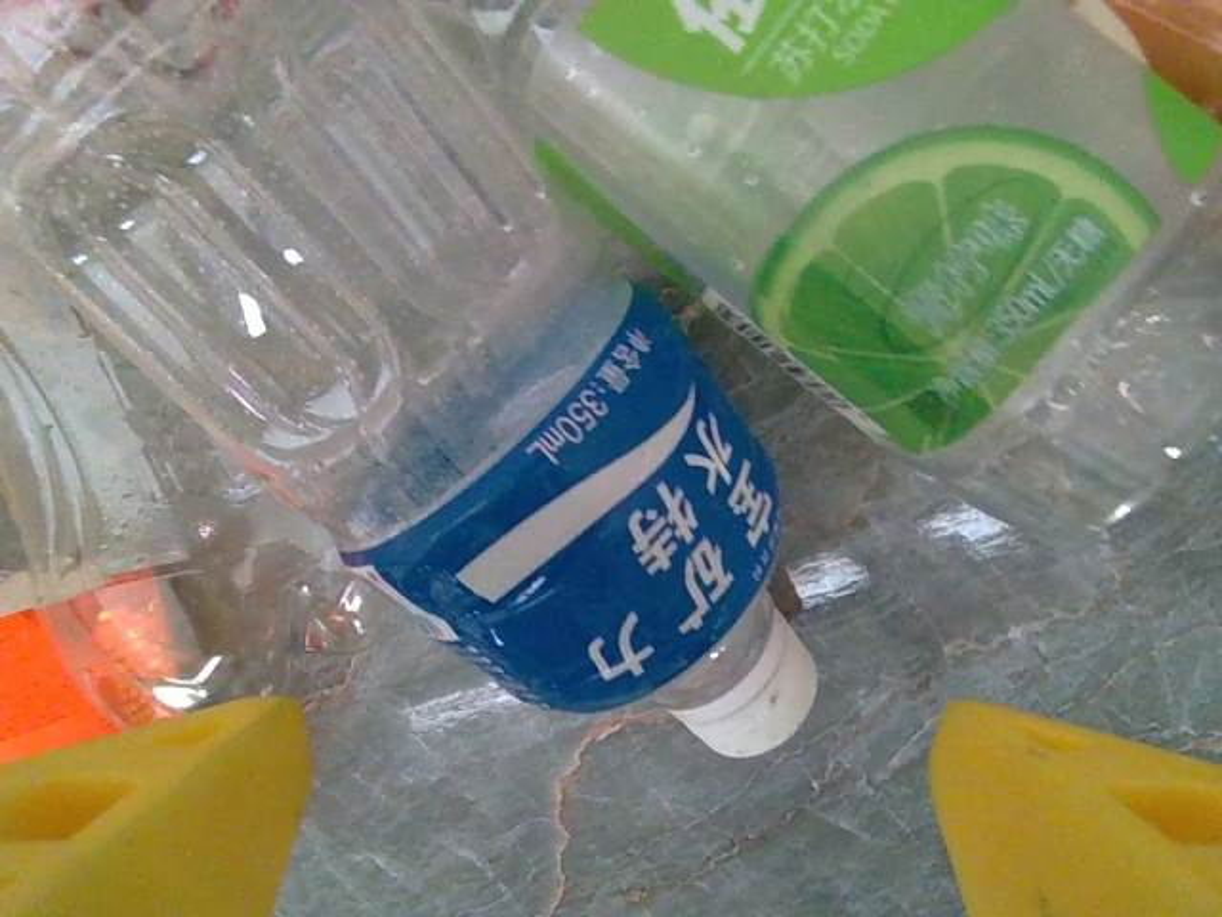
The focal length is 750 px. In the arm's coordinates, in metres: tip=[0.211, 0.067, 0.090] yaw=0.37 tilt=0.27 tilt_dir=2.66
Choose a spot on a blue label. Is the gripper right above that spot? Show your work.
Blue label: pixel (613, 545)
Spot straight below the gripper: (643, 660)
Gap right in the image ≈ -0.004 m
Gap up in the image ≈ 0.019 m
Image right, in the arm's axes = (cos(yaw), sin(yaw)) = (cos(0.37), sin(0.37)) = (0.932, 0.362)
Image up, in the arm's axes = (-sin(yaw), cos(yaw)) = (-0.362, 0.932)
Move = gap right · image right + gap up · image up = -0.004 · (0.932, 0.362) + 0.019 · (-0.362, 0.932) = (-0.011, 0.016) m
Goal = tip + move = (0.211, 0.067) + (-0.011, 0.016) = (0.200, 0.083) m
Length of the move = √((-0.011)² + 0.016²) = 0.019 m
Lined up (within 0.02 m)? 0.019 < 0.02, so yes
